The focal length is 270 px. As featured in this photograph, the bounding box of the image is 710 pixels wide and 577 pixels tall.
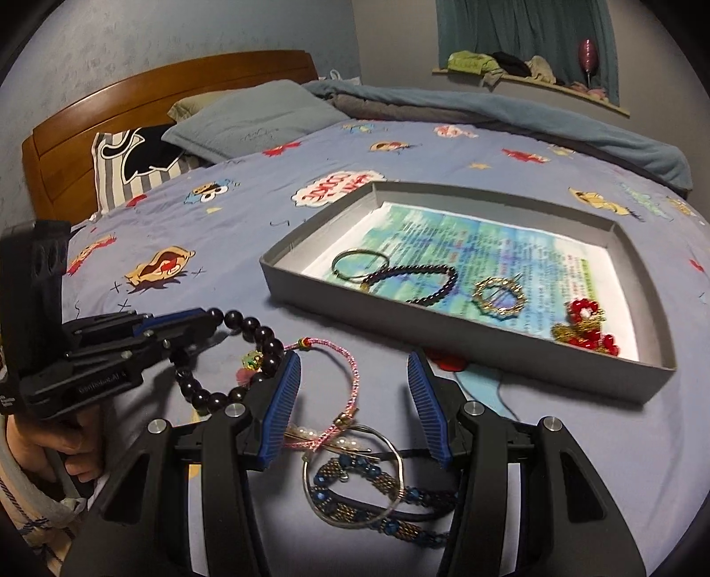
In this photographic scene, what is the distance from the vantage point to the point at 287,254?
222mm

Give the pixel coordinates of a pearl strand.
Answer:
[310, 433]

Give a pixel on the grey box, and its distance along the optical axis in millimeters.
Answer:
(488,346), 124 millimeters

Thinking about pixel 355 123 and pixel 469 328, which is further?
pixel 355 123

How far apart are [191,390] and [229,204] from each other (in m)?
0.351

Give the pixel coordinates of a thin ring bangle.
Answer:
(359, 266)

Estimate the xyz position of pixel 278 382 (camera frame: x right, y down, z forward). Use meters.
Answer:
(-0.027, 0.033, 0.094)

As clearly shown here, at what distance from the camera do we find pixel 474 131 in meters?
0.751

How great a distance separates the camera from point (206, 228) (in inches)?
13.73

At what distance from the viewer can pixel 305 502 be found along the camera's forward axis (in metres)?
0.094

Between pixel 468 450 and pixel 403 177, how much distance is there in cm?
41.1

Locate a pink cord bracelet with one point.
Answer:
(350,377)

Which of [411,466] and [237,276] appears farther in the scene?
[237,276]

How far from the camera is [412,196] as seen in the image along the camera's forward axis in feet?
0.964

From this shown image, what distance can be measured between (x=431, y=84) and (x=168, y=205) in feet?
7.013

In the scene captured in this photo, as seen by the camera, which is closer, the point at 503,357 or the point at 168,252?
the point at 503,357

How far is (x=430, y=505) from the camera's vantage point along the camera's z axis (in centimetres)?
8.3

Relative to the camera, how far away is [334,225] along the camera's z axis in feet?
0.887

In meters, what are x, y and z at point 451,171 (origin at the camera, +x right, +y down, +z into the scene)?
(0.174, -0.210, 0.421)

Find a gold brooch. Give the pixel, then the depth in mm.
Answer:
(499, 295), 176 mm

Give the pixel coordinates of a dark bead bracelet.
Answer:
[426, 275]

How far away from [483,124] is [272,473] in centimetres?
114.6

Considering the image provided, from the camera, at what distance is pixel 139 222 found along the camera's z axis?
45.1 centimetres
